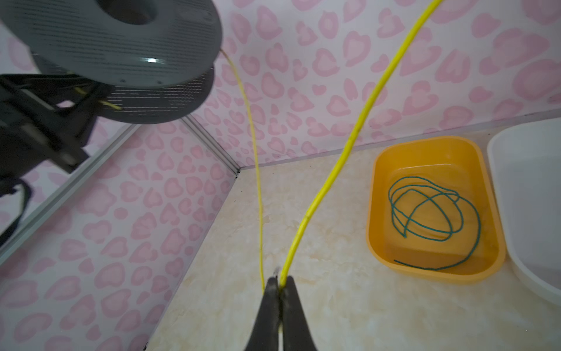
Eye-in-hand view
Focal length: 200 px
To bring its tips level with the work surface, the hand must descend 317 mm.
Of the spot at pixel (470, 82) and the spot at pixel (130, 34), the spot at pixel (130, 34) is higher.
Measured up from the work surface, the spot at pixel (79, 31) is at 472 mm.
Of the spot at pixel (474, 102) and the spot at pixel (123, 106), the spot at pixel (474, 102) is lower.
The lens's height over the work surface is 402 mm.
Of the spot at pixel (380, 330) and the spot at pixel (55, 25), the spot at pixel (55, 25) is higher.
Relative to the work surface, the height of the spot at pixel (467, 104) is 38 mm.
